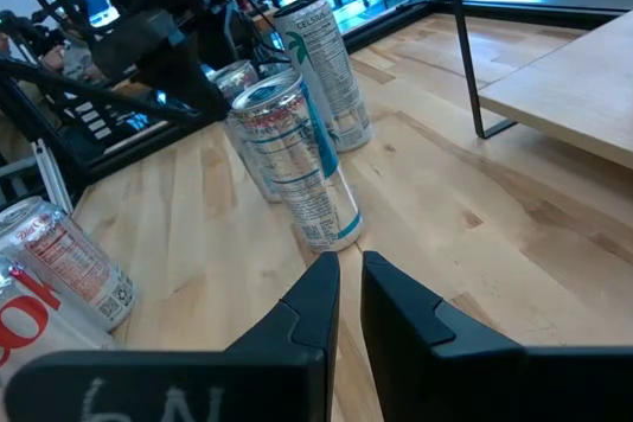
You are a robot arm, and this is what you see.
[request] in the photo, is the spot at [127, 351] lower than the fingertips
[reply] yes
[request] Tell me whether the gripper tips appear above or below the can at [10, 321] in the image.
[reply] above
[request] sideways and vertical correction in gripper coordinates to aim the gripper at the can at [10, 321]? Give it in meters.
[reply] left 0.18 and down 0.08
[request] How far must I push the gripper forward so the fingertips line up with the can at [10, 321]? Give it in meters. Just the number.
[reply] 0.08
